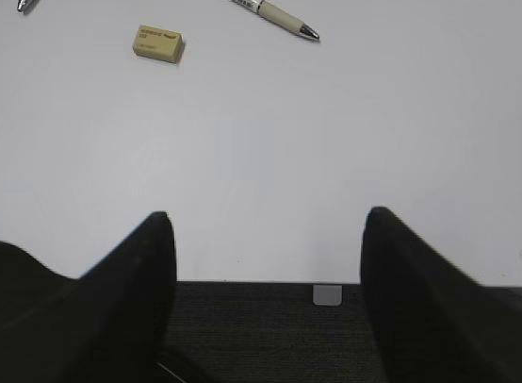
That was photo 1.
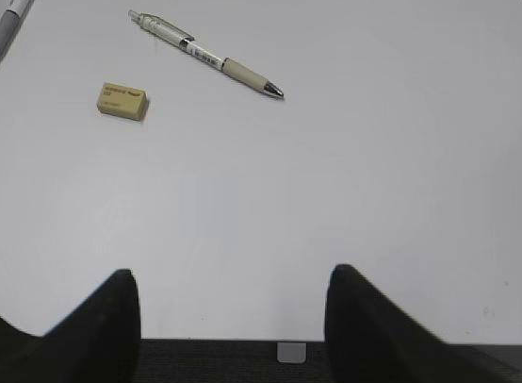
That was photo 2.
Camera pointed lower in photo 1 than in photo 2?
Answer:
Yes
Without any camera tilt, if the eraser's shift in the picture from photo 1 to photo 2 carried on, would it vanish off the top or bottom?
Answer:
Bottom
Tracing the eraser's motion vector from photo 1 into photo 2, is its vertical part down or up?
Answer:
Down
